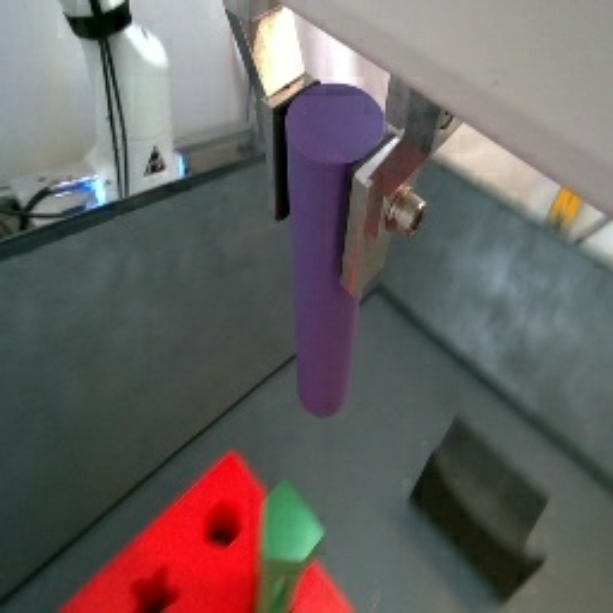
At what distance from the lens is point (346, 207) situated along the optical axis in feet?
0.40

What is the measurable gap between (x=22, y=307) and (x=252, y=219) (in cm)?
27.0

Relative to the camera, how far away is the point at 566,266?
56.3cm

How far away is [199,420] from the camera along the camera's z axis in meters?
0.45

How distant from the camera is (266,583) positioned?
26.1cm

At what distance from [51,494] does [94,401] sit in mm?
72

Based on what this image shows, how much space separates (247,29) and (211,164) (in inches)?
32.87

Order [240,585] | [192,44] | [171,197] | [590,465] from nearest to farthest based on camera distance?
[240,585] < [171,197] < [590,465] < [192,44]

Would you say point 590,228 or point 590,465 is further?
point 590,228

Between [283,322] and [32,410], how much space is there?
11.80 inches

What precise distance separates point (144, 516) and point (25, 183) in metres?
0.58

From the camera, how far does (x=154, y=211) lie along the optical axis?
42.9 centimetres

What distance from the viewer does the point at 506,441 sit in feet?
1.70

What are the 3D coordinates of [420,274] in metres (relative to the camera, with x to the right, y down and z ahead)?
(0.208, -0.045, 0.646)

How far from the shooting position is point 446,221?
0.64 meters

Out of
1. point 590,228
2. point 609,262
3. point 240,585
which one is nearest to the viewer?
point 240,585

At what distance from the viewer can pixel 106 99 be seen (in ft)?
1.71

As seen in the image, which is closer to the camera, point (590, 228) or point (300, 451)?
point (300, 451)

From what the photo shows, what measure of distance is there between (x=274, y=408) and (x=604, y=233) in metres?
0.58

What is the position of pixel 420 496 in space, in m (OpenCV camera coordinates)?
(0.140, 0.162, 0.430)

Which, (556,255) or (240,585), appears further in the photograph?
(556,255)

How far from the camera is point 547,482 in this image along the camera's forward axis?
489mm

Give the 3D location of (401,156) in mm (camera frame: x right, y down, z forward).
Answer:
(30, -34, 110)
